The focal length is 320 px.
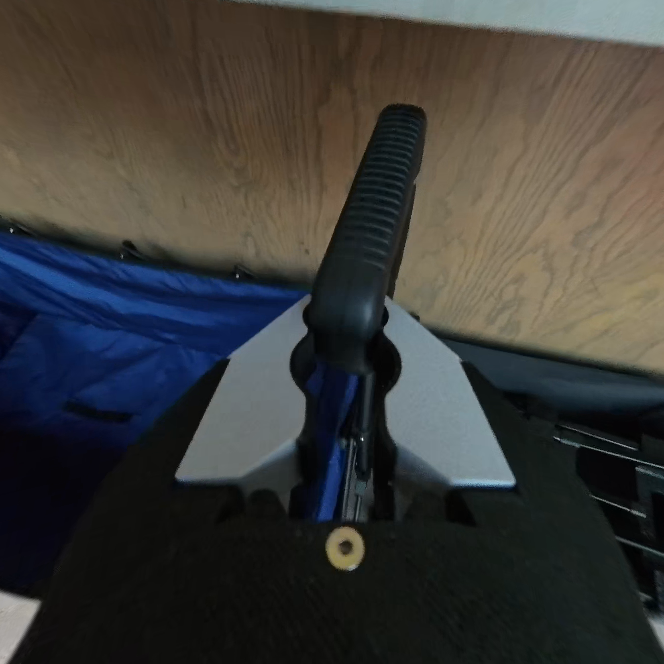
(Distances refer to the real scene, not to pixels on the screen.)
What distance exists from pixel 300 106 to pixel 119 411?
84.7 cm

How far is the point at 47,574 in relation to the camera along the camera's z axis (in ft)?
1.424

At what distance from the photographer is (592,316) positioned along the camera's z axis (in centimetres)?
58.2

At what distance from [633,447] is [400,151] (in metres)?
0.834

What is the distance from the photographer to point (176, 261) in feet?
2.427

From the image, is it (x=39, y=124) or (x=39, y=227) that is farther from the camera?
(x=39, y=227)

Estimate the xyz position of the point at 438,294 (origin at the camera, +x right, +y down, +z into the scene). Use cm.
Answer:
(21.2, -7.5, 63.1)

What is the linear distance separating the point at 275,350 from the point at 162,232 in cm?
68.0

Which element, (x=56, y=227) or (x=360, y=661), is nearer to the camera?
(x=360, y=661)

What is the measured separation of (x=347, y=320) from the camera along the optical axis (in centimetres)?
10.3

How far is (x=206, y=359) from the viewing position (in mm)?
930

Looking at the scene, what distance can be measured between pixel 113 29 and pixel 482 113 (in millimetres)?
425

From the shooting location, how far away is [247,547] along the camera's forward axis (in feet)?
0.168

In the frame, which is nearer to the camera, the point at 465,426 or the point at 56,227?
the point at 465,426

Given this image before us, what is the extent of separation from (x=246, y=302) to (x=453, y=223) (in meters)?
0.419

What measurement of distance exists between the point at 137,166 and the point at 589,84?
24.13 inches

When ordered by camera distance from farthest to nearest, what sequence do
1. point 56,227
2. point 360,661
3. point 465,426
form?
point 56,227, point 465,426, point 360,661

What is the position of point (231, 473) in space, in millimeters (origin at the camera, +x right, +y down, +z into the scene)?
(-20, 28, 66)

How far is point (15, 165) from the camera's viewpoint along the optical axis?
1.953ft

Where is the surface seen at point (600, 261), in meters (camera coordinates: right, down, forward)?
(0.413, -0.109, 0.475)

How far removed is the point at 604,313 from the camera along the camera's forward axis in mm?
568

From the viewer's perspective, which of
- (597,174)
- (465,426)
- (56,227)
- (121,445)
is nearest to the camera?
(465,426)

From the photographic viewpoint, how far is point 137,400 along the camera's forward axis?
88.1 cm
